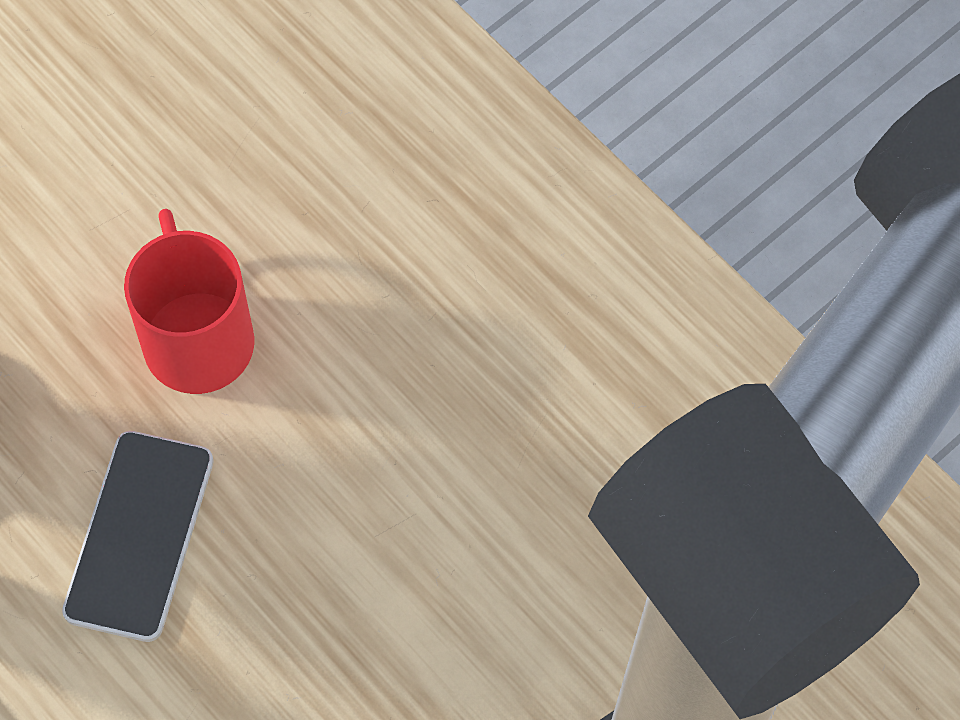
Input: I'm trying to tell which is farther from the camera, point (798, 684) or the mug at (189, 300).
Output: the mug at (189, 300)
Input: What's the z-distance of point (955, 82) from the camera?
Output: about 4.2 ft
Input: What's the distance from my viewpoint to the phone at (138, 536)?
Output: about 5.7 ft
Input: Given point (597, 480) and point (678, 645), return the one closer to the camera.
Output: point (678, 645)
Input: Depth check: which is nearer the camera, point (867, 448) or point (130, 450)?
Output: point (867, 448)
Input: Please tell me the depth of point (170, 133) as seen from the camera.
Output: about 6.1 ft
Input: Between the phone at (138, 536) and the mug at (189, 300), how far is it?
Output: about 0.6 ft
